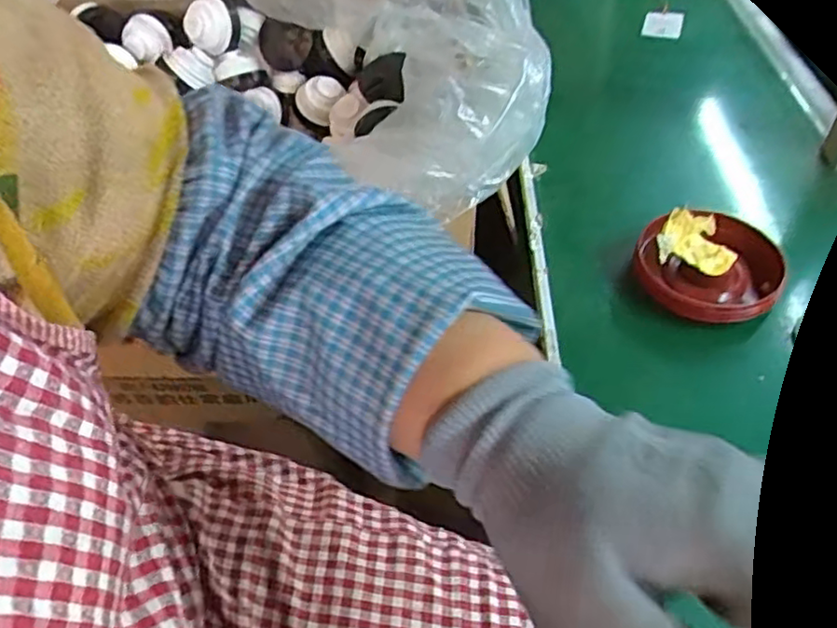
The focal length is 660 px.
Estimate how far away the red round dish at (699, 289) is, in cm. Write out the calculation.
Edge pixels: (631, 265), (786, 265)
Actual size ~ 13.9 cm
Size in the image = 786 - 631 = 155 px
Depth = focal length * actual size / size in the image = 660 * 13.9 / 155 = 59.2 cm
